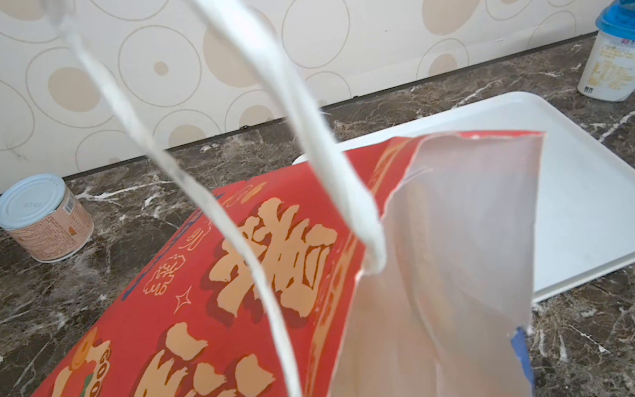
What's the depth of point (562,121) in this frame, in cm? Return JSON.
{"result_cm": 50.2}

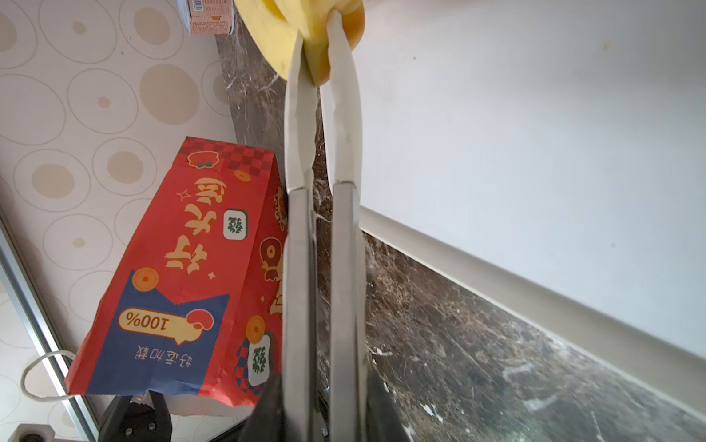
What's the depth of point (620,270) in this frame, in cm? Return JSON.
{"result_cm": 12.1}

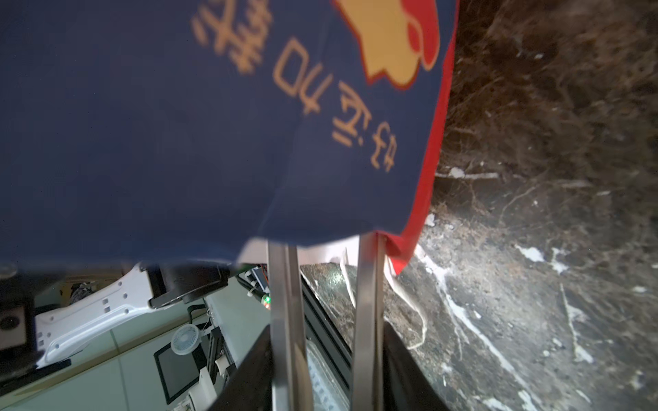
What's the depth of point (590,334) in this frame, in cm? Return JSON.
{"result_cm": 12.8}

